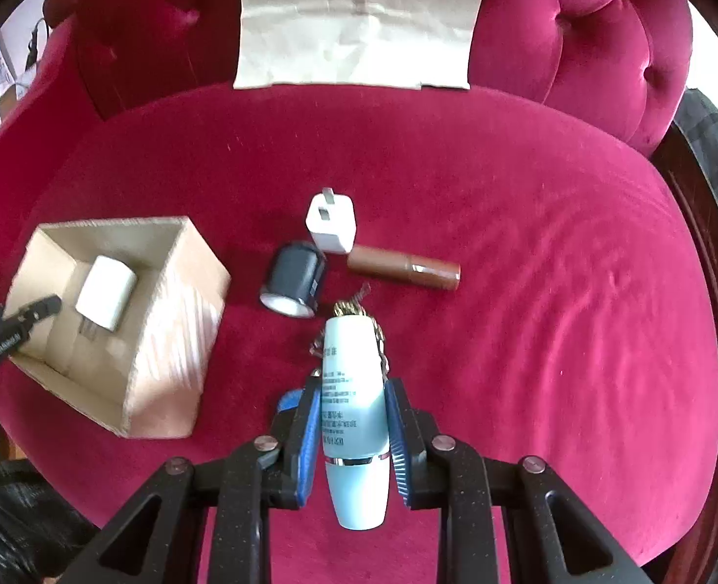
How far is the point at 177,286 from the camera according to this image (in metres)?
0.14

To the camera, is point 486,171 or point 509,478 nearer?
point 509,478

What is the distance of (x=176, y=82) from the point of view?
0.33m

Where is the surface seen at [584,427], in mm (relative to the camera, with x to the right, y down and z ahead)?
(162, 94, 153)

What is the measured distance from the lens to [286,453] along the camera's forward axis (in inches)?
2.73

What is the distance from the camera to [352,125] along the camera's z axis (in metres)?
0.26

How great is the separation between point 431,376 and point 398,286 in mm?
62

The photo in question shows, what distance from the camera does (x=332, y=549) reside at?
0.13 meters

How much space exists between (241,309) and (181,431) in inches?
3.53

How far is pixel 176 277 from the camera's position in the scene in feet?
0.44

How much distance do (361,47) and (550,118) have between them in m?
0.26

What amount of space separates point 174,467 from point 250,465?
2.2 centimetres

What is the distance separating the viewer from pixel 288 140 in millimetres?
254

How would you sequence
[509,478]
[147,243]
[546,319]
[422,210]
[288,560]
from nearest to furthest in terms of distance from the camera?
[509,478] → [288,560] → [147,243] → [546,319] → [422,210]

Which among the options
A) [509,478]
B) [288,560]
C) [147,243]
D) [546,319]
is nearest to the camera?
[509,478]

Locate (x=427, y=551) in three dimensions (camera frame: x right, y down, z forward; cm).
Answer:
(4.3, 15.6, 12.8)

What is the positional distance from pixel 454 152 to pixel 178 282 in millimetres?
243

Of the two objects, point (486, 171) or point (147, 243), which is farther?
point (486, 171)

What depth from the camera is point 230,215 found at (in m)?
0.22

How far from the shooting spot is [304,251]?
0.17 m

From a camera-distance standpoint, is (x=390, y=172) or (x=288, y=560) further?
(x=390, y=172)

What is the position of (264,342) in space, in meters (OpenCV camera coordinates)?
(-0.060, 0.032, 0.181)

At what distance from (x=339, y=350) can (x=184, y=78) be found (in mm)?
503
